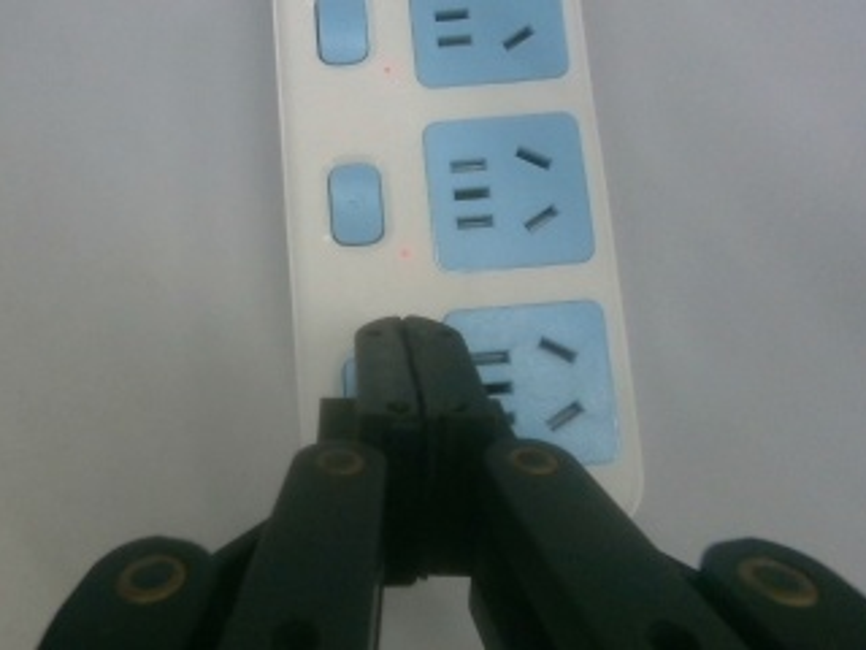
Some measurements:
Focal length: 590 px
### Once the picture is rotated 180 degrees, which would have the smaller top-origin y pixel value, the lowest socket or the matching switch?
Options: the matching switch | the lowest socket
the lowest socket

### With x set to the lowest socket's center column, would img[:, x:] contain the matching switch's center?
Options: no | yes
no

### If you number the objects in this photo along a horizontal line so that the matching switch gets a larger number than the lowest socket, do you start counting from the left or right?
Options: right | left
right

